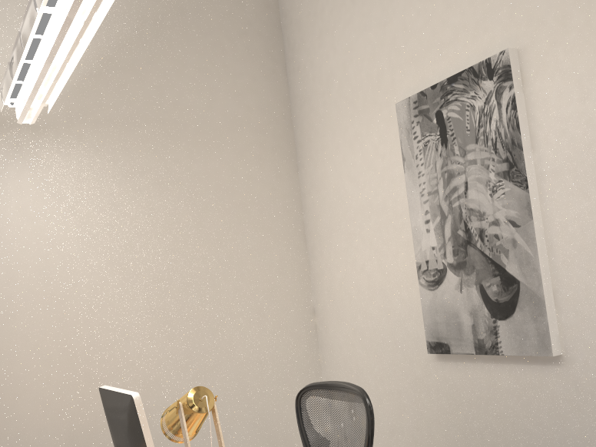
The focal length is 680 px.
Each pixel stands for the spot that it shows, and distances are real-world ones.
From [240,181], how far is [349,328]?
105cm

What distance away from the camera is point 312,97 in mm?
3979

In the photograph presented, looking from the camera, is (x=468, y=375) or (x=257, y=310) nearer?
(x=468, y=375)

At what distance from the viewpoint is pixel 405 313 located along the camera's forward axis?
3306mm

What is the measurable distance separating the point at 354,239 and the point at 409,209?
57cm

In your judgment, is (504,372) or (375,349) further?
(375,349)

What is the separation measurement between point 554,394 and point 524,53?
131 cm

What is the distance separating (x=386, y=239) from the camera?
341cm

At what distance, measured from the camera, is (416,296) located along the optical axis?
127 inches

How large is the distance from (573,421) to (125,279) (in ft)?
7.42

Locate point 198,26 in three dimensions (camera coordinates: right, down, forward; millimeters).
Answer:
(-574, -1140, 4000)

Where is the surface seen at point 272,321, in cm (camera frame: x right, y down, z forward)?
(-15, 57, 394)

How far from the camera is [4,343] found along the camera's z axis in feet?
10.7

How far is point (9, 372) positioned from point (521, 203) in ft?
8.00

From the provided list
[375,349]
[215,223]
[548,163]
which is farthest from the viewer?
[215,223]

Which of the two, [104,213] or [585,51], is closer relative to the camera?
[585,51]

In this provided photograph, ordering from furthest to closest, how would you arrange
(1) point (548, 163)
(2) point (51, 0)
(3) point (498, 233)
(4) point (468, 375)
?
(4) point (468, 375) > (3) point (498, 233) > (1) point (548, 163) > (2) point (51, 0)

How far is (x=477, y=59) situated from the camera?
2.80m

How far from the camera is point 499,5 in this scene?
268 centimetres

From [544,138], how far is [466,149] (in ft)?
1.23

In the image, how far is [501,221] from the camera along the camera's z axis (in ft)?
8.74

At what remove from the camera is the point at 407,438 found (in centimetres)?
334

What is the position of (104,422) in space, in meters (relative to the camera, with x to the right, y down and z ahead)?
(-0.96, 0.99, 3.43)
